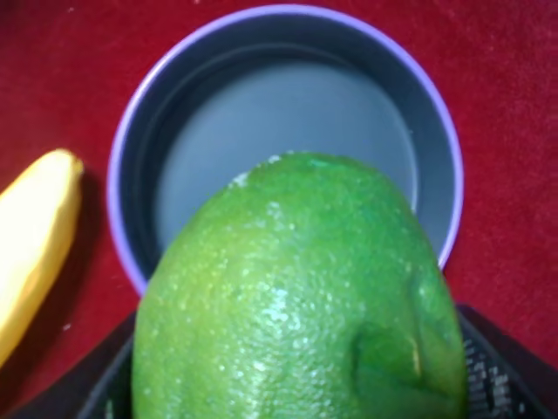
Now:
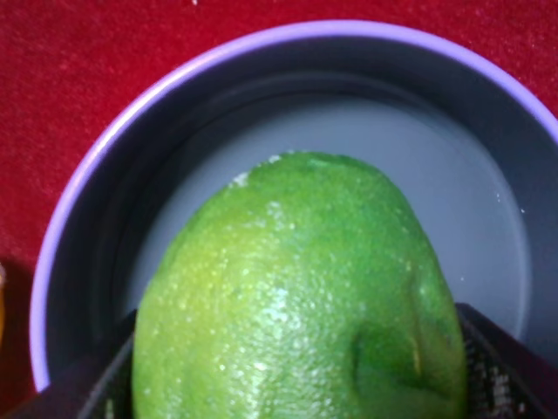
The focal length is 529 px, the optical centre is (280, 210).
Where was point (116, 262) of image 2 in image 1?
[148, 169]
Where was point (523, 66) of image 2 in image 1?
[410, 40]
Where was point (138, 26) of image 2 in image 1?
[157, 19]
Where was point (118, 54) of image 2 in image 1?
[145, 37]
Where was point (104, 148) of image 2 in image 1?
[145, 85]
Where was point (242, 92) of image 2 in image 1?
[226, 58]
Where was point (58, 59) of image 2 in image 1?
[106, 41]
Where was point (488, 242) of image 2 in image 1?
[393, 156]
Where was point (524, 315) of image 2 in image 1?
[415, 199]
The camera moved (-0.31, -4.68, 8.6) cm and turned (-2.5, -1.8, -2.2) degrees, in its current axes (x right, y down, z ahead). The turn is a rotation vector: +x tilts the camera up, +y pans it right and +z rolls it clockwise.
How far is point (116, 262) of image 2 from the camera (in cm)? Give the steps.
Match in image 1: (148, 169)
Lens distortion: small
Without the rotation = (148, 169) rotated by (2.5, 1.8, 2.2) degrees = (167, 141)
Parallax in y = 141 - 262 = -121 px
Pixels from centre = 141 - 210 = -69 px
Depth = (focal length × move down - pixels from centre × move ahead) / parallax = (529 × (-4.68) - (-69) × 8.6) / (-121) = (-2475.72 - (-593.4)) / (-121) = -1882.32 / (-121) = 15.6 cm
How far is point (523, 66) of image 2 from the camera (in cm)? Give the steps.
Match in image 1: (410, 40)
Lens distortion: small
Without the rotation = (410, 40) rotated by (2.5, 1.8, 2.2) degrees = (437, 18)
Parallax in x = 437 - 523 = -86 px
Pixels from centre = 437 - 280 = 157 px
Depth = (focal length × move right - pixels from centre × move ahead) / parallax = (529 × (-0.31) - 157 × 8.6) / (-86) = (-163.99 - 1350.2) / (-86) = -1514.19 / (-86) = 17.6 cm
